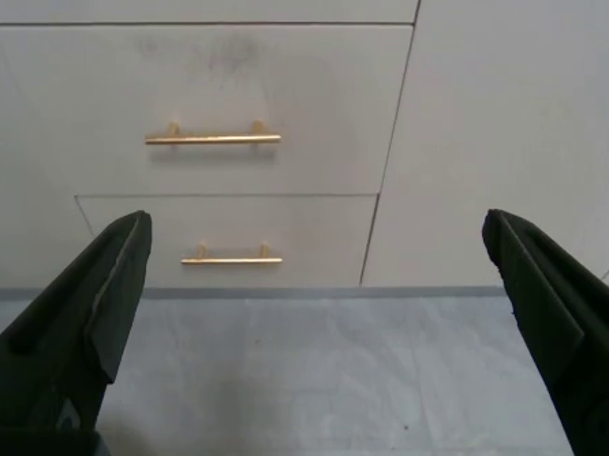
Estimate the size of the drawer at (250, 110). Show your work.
Real span: about 40.6 cm
Endpoints: (36, 110), (395, 110)
Span in the image = 395 - 36 = 359 px
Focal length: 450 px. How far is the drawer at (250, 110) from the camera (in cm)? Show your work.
Distance = focal length * real span / span in the image = 450 * 40.6 / 359 = 50.9 cm
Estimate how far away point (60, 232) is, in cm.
66.8
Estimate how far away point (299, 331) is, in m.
0.797
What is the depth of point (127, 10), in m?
0.416
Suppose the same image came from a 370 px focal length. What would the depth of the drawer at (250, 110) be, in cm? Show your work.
Distance = focal length * real span / span in the image = 370 * 40.6 / 359 = 41.8 cm
